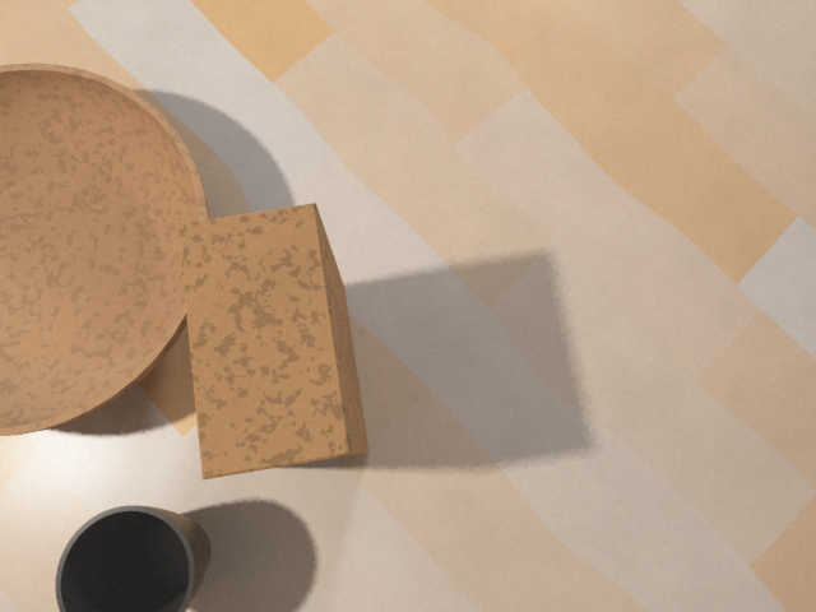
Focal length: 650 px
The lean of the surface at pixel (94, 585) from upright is 9°.
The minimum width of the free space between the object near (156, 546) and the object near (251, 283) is 31 mm.
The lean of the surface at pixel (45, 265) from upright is 90°.
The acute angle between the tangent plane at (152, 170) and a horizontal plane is 38°.
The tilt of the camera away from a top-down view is 12°.
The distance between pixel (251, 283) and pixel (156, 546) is 157 mm.
